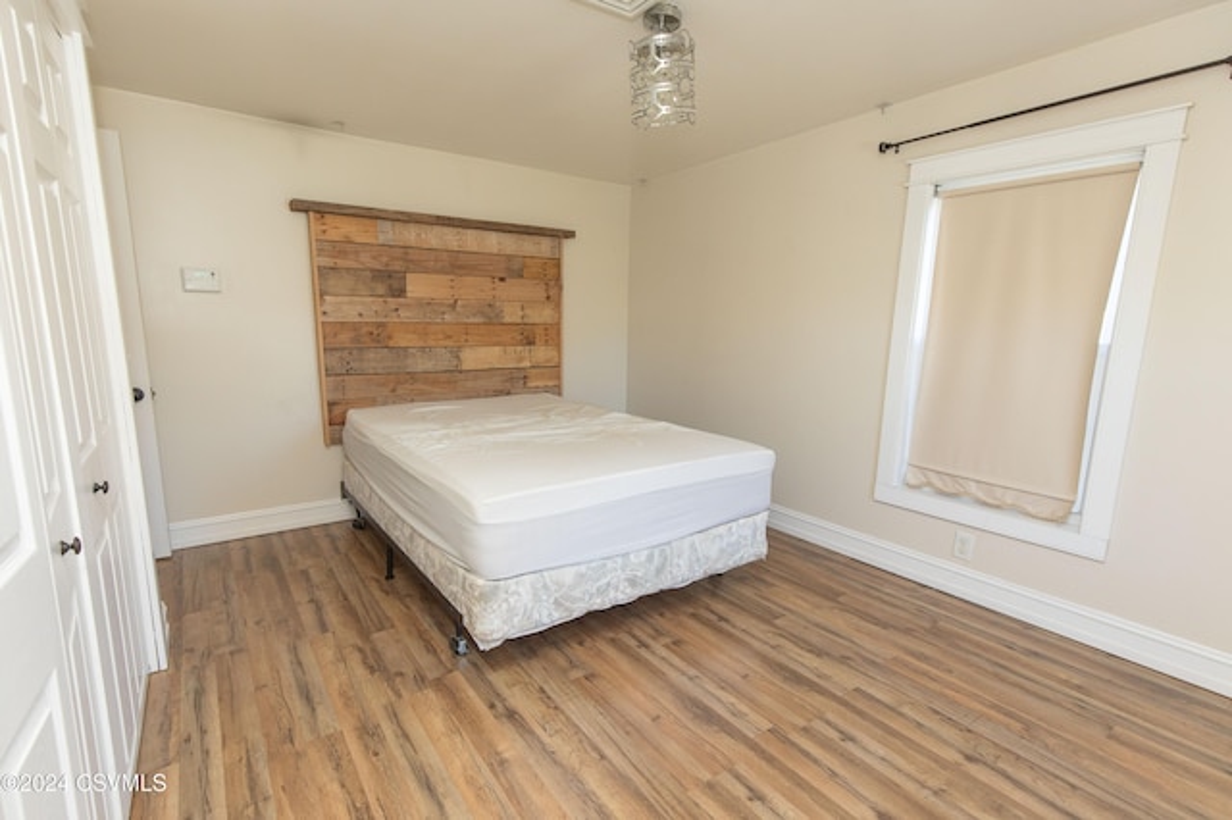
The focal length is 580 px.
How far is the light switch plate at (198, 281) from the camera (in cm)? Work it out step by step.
Endpoints: (180, 280), (221, 280)
Physical size ~ 21.5 cm
Apparent size = 221 - 180 = 41 px
Depth = focal length * physical size / apparent size = 580 * 21.5 / 41 = 304.1 cm
